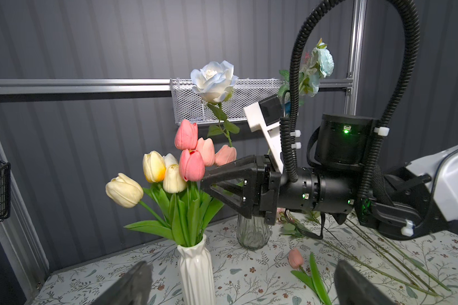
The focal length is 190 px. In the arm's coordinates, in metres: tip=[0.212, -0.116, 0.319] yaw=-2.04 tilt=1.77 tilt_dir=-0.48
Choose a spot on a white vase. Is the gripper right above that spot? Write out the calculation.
White vase: at (197, 274)
Going straight down, the gripper lands: below the image
Gap right in the image ~ -0.089 m
Gap up in the image ~ 0.184 m
Image right, in the arm's axes = (cos(yaw), sin(yaw)) = (cos(-2.04), sin(-2.04)) = (-0.452, -0.892)
Image up, in the arm's axes = (-sin(yaw), cos(yaw)) = (0.892, -0.452)
Move = gap right * image right + gap up * image up = -0.089 * (-0.452, -0.892) + 0.184 * (0.892, -0.452) = (0.204, -0.004) m
New position = tip + move = (0.212, -0.116) + (0.204, -0.004) = (0.416, -0.120) m
Length of the move = sqrt(0.204**2 + (-0.004)**2) = 0.204 m
Lined up (within 0.02 m)? 0.204 >= 0.02, so no
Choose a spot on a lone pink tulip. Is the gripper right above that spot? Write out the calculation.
Lone pink tulip: at (295, 256)
Going straight down, the gripper lands: below the image
Gap right in the image ~ 0.117 m
Gap up in the image ~ 0.322 m
Image right, in the arm's axes = (cos(yaw), sin(yaw)) = (cos(-2.04), sin(-2.04)) = (-0.452, -0.892)
Image up, in the arm's axes = (-sin(yaw), cos(yaw)) = (0.892, -0.452)
Move = gap right * image right + gap up * image up = 0.117 * (-0.452, -0.892) + 0.322 * (0.892, -0.452) = (0.234, -0.250) m
New position = tip + move = (0.212, -0.116) + (0.234, -0.250) = (0.446, -0.366) m
Length of the move = sqrt(0.234**2 + (-0.250)**2) = 0.342 m
Lined up (within 0.02 m)? 0.342 >= 0.02, so no
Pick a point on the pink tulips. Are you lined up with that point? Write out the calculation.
Pink tulips: at (191, 165)
Going straight down, the gripper lands: below the image
Gap right in the image ~ -0.071 m
Gap up in the image ~ 0.185 m
Image right, in the arm's axes = (cos(yaw), sin(yaw)) = (cos(-2.04), sin(-2.04)) = (-0.452, -0.892)
Image up, in the arm's axes = (-sin(yaw), cos(yaw)) = (0.892, -0.452)
Move = gap right * image right + gap up * image up = -0.071 * (-0.452, -0.892) + 0.185 * (0.892, -0.452) = (0.197, -0.020) m
New position = tip + move = (0.212, -0.116) + (0.197, -0.020) = (0.409, -0.136) m
Length of the move = sqrt(0.197**2 + (-0.020)**2) = 0.198 m
Lined up (within 0.02 m)? 0.198 >= 0.02, so no
